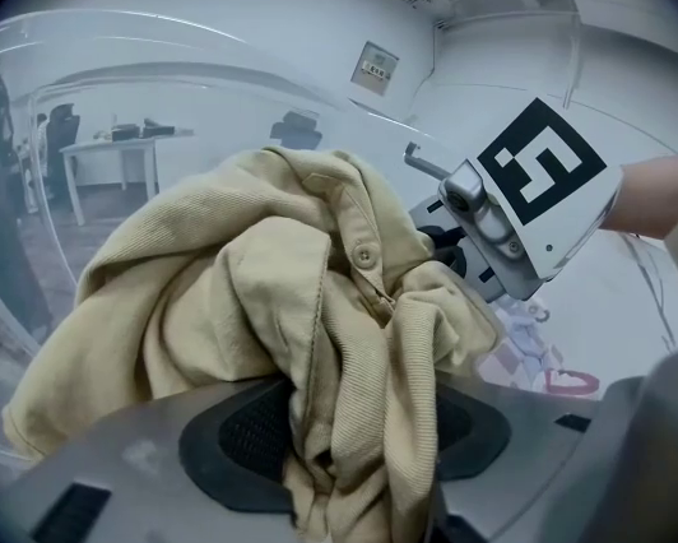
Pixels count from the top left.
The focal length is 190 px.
[request] So how far away from us is the surface at x=437, y=107 in this picture? In inches, please. A rough figure will do. Don't use digits.
[reply] Sixty-six inches.
[request] The surface at x=451, y=144 nearer to the lens than the surface at x=407, y=112? Return a boolean.
[reply] True
[request] What's the z-distance of the surface at x=412, y=180 from the camera? In inches, please. A rough figure will do. Don't use digits.
[reply] Fourteen inches.
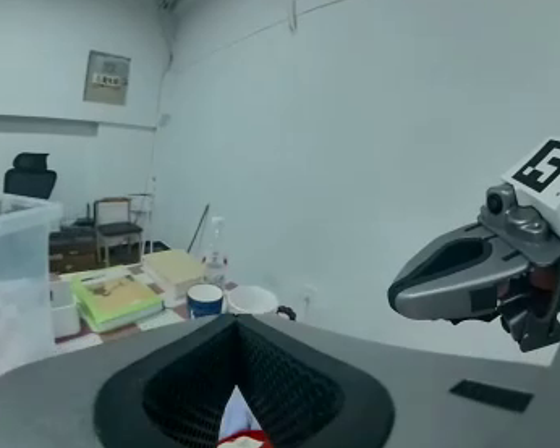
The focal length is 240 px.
[request] So how far away from us is the surface at x=123, y=194 in this picture? In inches, please. A rough figure will do. Don't use digits.
[reply] Ninety-five inches.
[request] The surface at x=426, y=211 nearer to the lens than the surface at x=305, y=12? Return a boolean.
[reply] True
[request] What's the z-distance of the surface at x=159, y=269 from the camera? In inches, please. A rough figure will do. Don't use digits.
[reply] Twenty-five inches.
